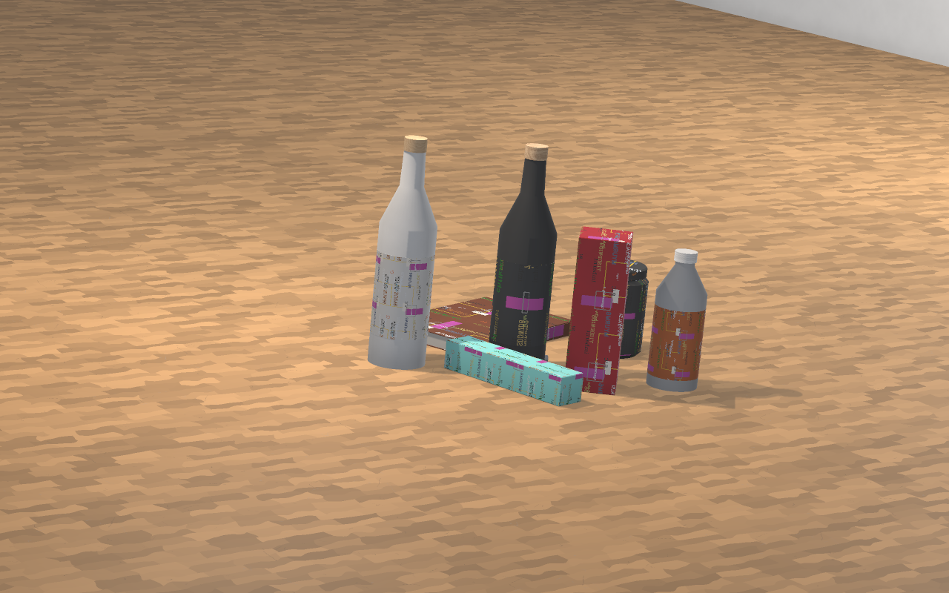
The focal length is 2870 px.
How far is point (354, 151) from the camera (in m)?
5.144
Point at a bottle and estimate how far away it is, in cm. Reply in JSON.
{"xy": [404, 269], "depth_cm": 370.7}
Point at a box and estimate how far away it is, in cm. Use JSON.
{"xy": [599, 307], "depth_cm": 368.8}
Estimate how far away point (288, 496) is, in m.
3.182
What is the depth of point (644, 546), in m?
3.126
